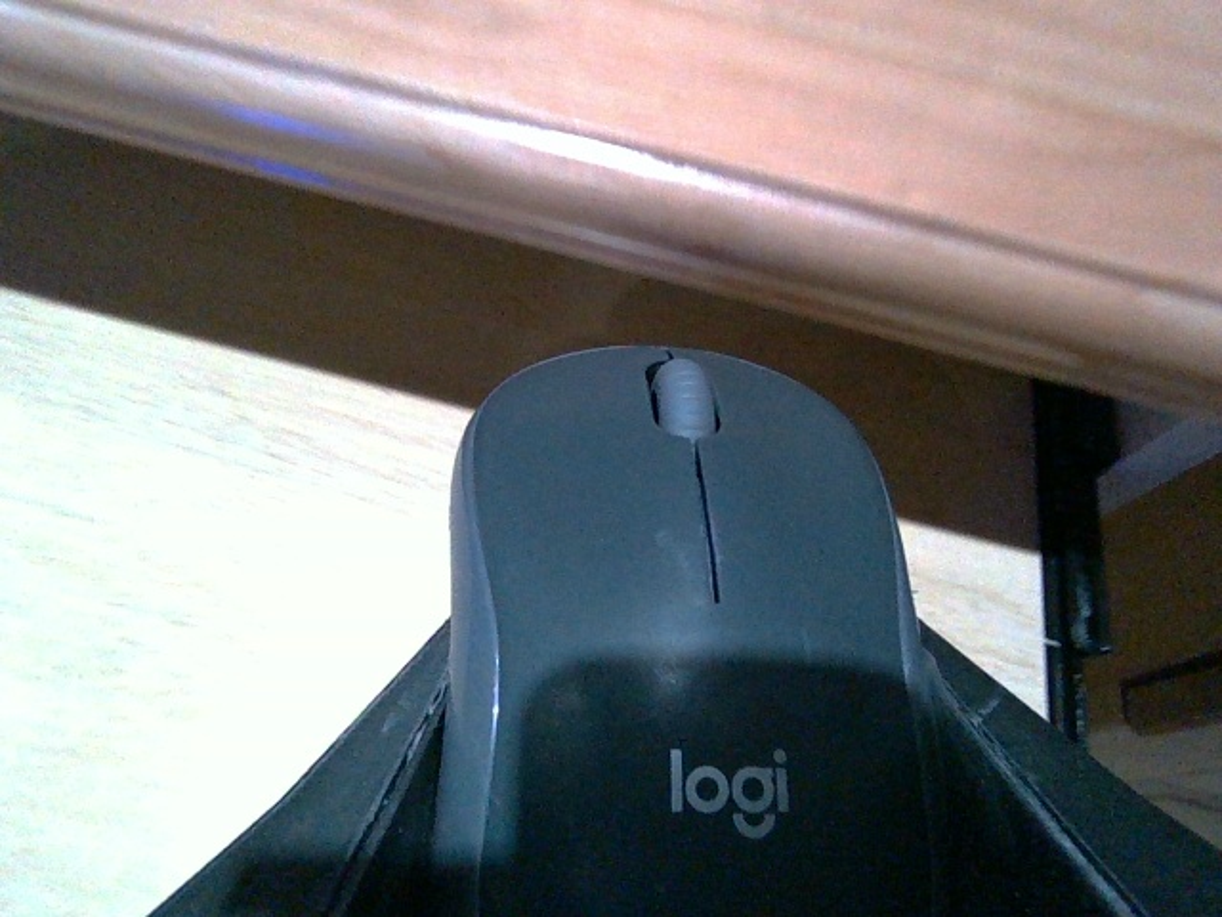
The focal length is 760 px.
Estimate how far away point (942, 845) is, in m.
0.076
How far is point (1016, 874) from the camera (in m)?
0.070
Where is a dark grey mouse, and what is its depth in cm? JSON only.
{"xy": [690, 726], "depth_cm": 7.3}
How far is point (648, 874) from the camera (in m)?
0.067
